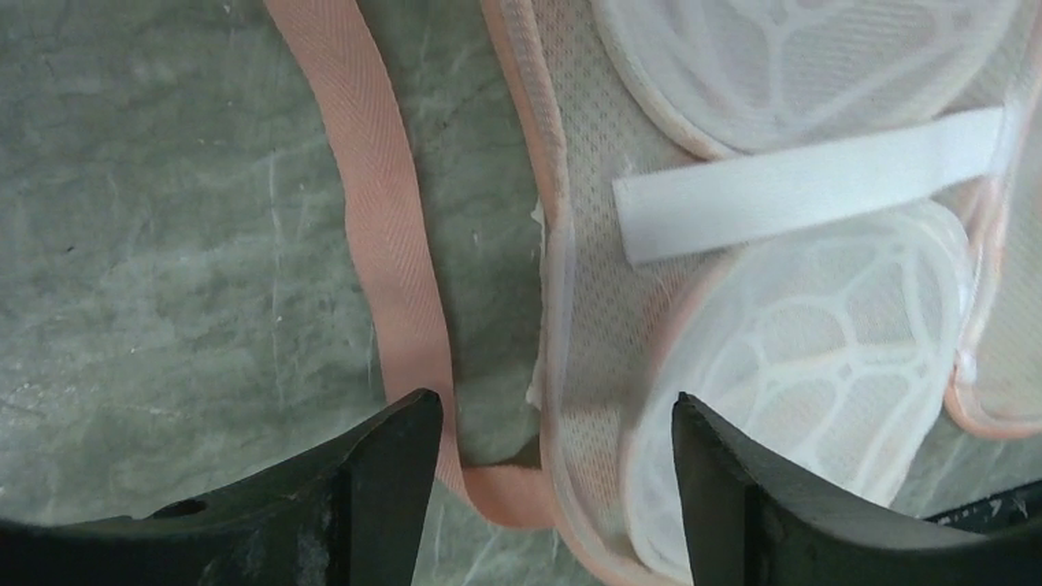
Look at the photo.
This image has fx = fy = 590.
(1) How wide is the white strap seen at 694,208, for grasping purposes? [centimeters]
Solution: My estimate is 2.2 centimeters.
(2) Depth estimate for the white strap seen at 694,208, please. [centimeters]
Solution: About 15.7 centimeters.
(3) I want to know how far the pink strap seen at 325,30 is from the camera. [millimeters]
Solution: Close to 129 millimeters.
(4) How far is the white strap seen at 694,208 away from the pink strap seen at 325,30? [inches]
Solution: I'd say 3.8 inches.
